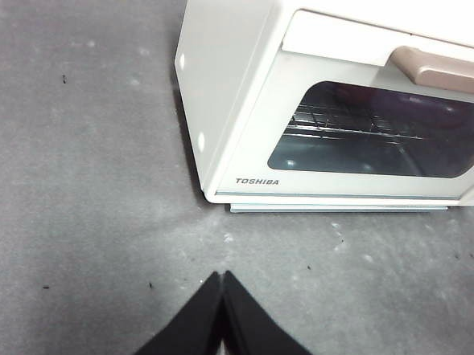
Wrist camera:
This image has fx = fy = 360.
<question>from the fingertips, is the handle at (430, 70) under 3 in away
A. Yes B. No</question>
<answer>B. No</answer>
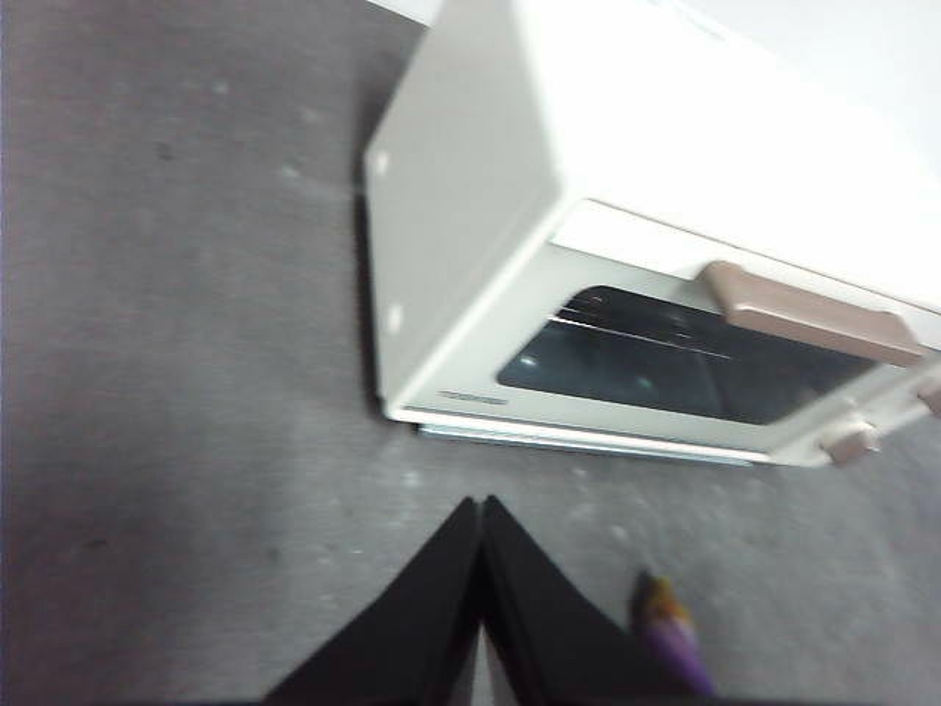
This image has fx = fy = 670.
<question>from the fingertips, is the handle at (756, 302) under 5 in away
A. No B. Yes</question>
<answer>A. No</answer>
